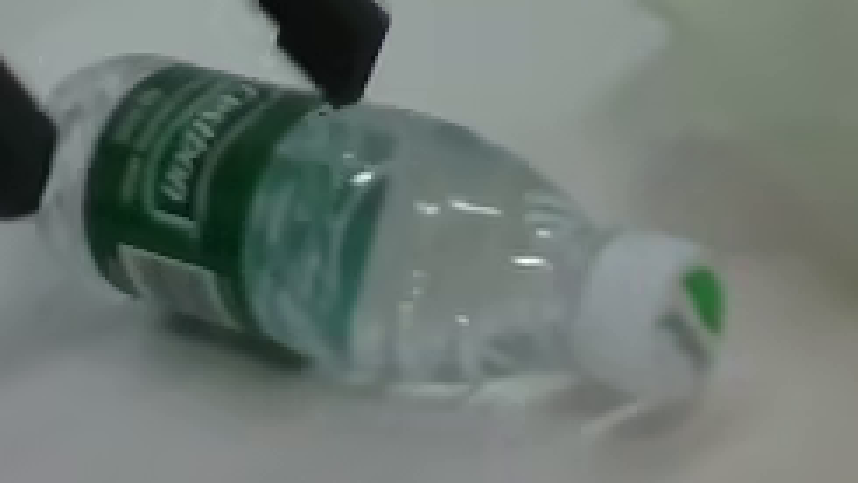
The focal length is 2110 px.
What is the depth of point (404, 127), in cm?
47.3
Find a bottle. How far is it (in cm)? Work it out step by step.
Location: (362, 236)
Opposite edges: (350, 388), (409, 111)
Apparent size = √((409 − 350)² + (388 − 111)²) = 283 px
Real size ≈ 6.4 cm
Depth = focal length × real size / apparent size = 2110 × 6.4 / 283 = 47.7 cm
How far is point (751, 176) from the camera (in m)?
0.540
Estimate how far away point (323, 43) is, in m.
0.396
